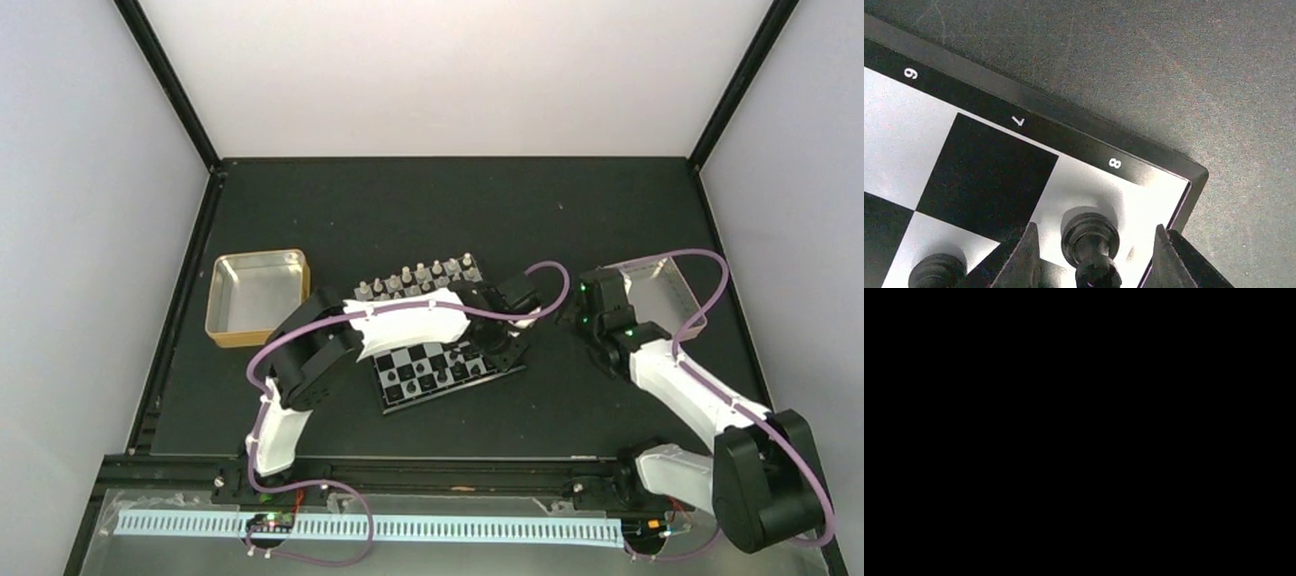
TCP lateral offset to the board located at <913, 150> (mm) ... 52 left
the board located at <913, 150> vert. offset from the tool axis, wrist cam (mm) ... 22 up
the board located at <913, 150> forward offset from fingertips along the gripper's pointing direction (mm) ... 14
